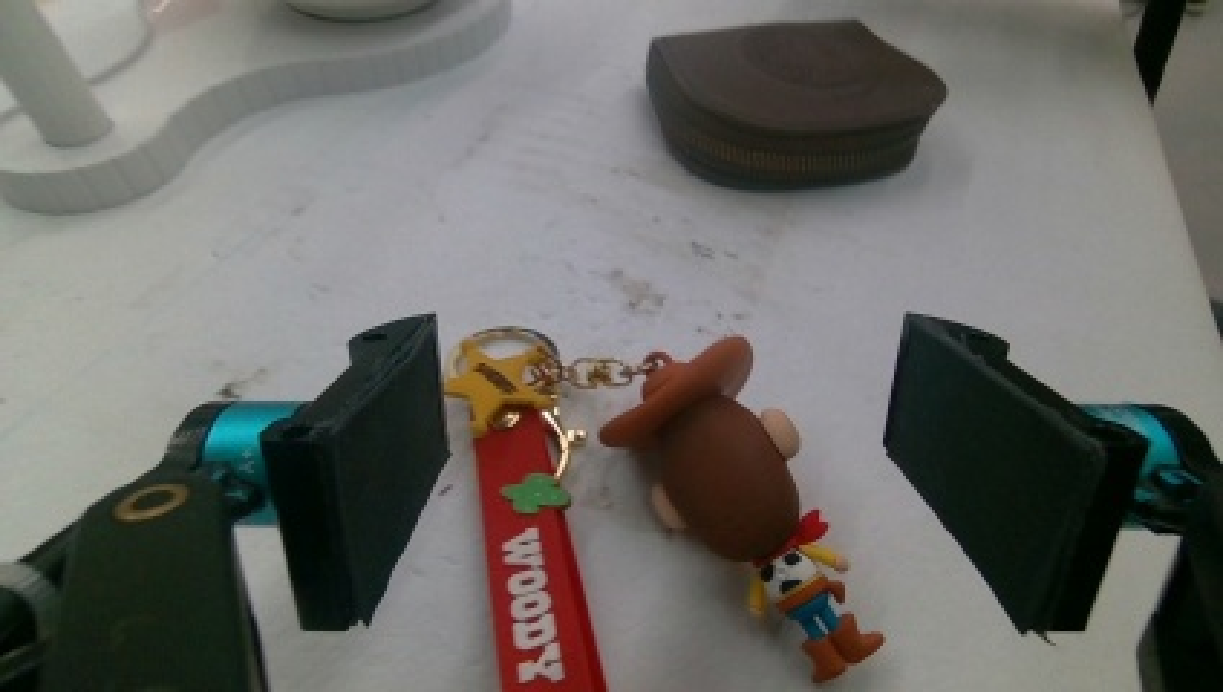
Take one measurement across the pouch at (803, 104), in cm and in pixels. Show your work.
True size: about 10.7 cm
Opposite edges: (657, 112), (945, 98)
Size in the image = sqrt((945 - 657)^2 + (112 - 98)^2) = 288 px
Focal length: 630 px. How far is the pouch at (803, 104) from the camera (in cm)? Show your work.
Distance from the camera = focal length * true size / size in the image = 630 * 10.7 / 288 = 23.4 cm
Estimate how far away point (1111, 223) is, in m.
0.24
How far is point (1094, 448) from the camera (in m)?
0.07
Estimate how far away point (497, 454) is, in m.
0.14
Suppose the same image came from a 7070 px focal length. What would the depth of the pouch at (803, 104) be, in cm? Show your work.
Distance from the camera = focal length * true size / size in the image = 7070 * 10.7 / 288 = 262.7 cm
